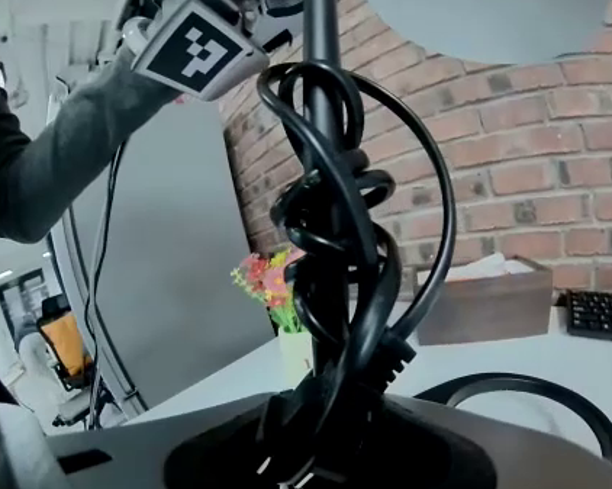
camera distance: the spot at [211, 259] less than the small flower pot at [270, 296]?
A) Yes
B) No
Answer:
B)
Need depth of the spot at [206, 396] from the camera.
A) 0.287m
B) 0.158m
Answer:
A)
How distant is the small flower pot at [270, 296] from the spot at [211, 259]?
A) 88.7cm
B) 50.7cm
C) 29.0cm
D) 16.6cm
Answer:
B)
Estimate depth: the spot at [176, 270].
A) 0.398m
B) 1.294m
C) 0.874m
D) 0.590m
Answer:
D)
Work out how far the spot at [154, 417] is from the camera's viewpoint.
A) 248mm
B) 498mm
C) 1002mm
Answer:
A)
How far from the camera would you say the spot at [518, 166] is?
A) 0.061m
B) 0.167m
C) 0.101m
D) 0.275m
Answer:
D)
